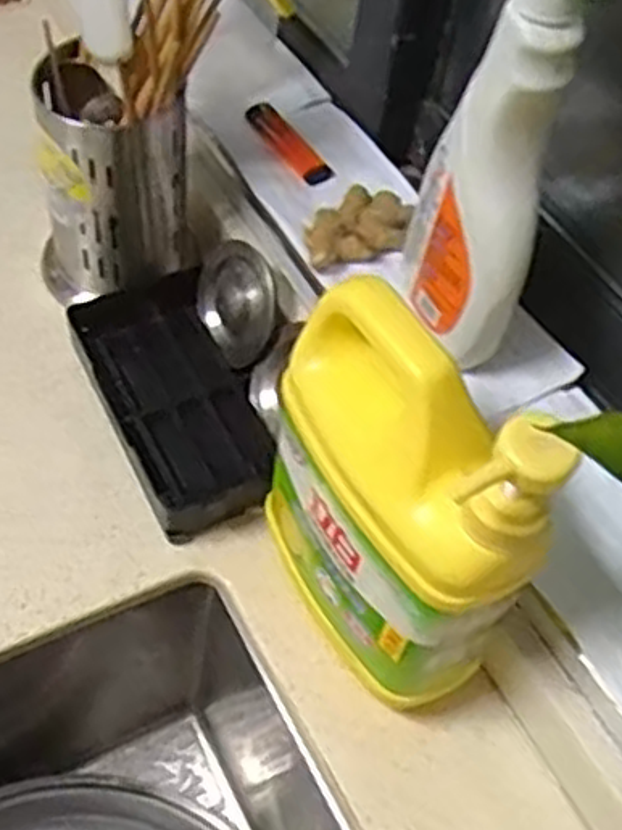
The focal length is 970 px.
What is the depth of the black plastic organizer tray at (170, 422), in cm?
66.0
